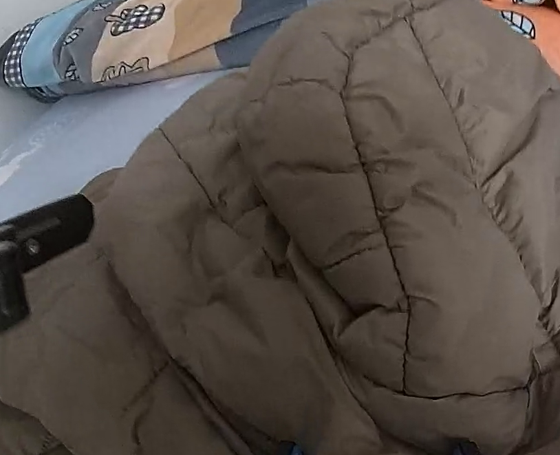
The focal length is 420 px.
sensor-to-spot at (374, 407) distance (centimetres)	10.3
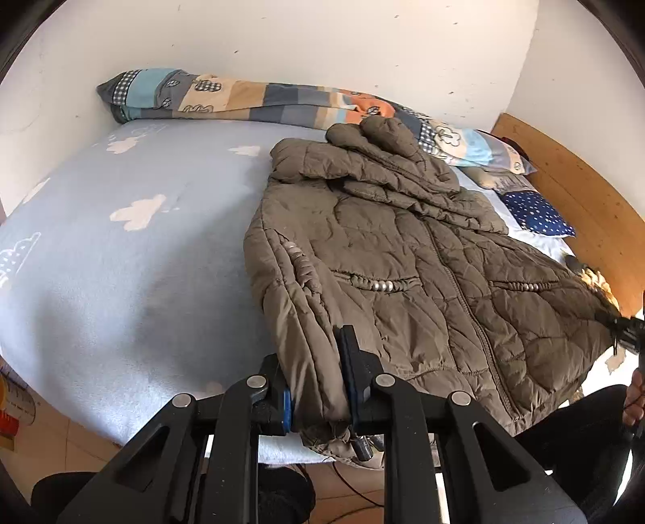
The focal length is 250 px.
sensor-to-spot at (183, 292) distance (centimetres)	23.0
